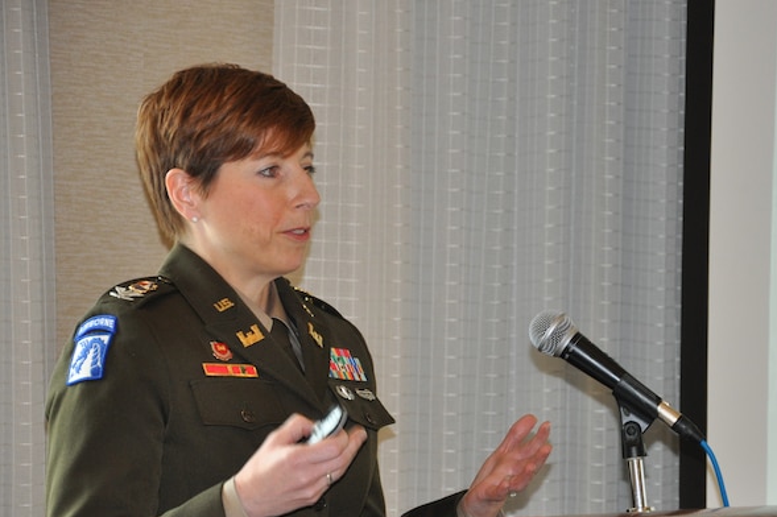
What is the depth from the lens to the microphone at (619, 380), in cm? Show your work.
Edges: (529, 323), (705, 435)
Physical size across the view ≈ 20.2 cm
Size in the image = √((705 - 529)² + (435 - 323)²) = 209 px
Focal length ≈ 3470 px
Distance from the camera = focal length · physical size / size in the image = 3470 · 20.2 / 209 = 335.4 cm
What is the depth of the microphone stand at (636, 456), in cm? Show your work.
Edges: (625, 403), (635, 513)
Physical size across the view ≈ 10.7 cm
Size in the image = √((635 - 625)² + (513 - 403)²) = 110 px
Distance from the camera = focal length · physical size / size in the image = 3470 · 10.7 / 110 = 337.5 cm
